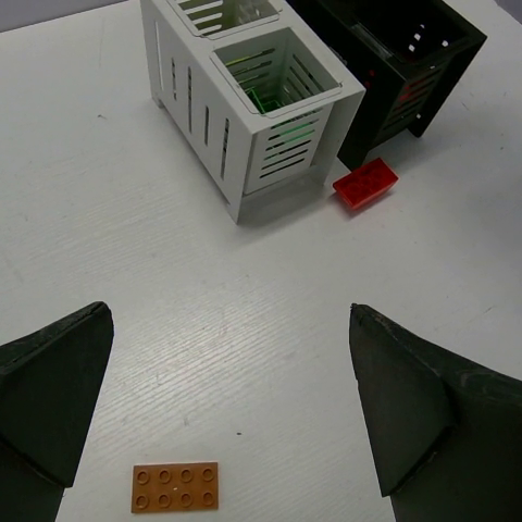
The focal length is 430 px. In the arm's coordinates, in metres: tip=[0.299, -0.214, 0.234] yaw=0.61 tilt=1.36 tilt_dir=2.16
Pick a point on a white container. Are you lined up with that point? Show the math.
White container: at (287, 124)
Spot straight below the gripper: (208, 409)
Offset right in the picture ≈ 0.048 m
Offset up in the picture ≈ 0.189 m
Picture right, in the arm's axes = (cos(yaw), sin(yaw)) = (cos(0.61), sin(0.61)) = (0.820, 0.573)
Picture up, in the arm's axes = (-sin(yaw), cos(yaw)) = (-0.573, 0.820)
Move = offset right · picture right + offset up · picture up = 0.048 · (0.820, 0.573) + 0.189 · (-0.573, 0.820) = (-0.069, 0.182) m
Goal = tip + move = (0.299, -0.214) + (-0.069, 0.182) = (0.230, -0.032) m
Length of the move = √((-0.069)² + 0.182²) = 0.195 m
Lined up (within 0.02 m)? 0.195 ≥ 0.02, so no
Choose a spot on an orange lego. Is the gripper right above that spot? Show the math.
Orange lego: at (163, 488)
Spot straight below the gripper: (208, 409)
Offset right in the picture ≈ -0.031 m
Offset up in the picture ≈ -0.058 m
Picture right, in the arm's axes = (cos(yaw), sin(yaw)) = (cos(0.61), sin(0.61)) = (0.820, 0.573)
Picture up, in the arm's axes = (-sin(yaw), cos(yaw)) = (-0.573, 0.820)
Move = offset right · picture right + offset up · picture up = -0.031 · (0.820, 0.573) + (-0.058) · (-0.573, 0.820) = (0.008, -0.065) m
Goal = tip + move = (0.299, -0.214) + (0.008, -0.065) = (0.307, -0.279) m
Length of the move = √(0.008² + (-0.065)²) = 0.065 m
Lined up (within 0.02 m)? 0.065 ≥ 0.02, so no
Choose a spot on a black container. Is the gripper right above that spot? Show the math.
Black container: at (412, 46)
Spot straight below the gripper: (208, 409)
Offset right in the picture ≈ 0.189 m
Offset up in the picture ≈ 0.342 m
Picture right, in the arm's axes = (cos(yaw), sin(yaw)) = (cos(0.61), sin(0.61)) = (0.820, 0.573)
Picture up, in the arm's axes = (-sin(yaw), cos(yaw)) = (-0.573, 0.820)
Move = offset right · picture right + offset up · picture up = 0.189 · (0.820, 0.573) + 0.342 · (-0.573, 0.820) = (-0.041, 0.389) m
Goal = tip + move = (0.299, -0.214) + (-0.041, 0.389) = (0.258, 0.175) m
Length of the move = √((-0.041)² + 0.389²) = 0.391 m
Lined up (within 0.02 m)? 0.391 ≥ 0.02, so no
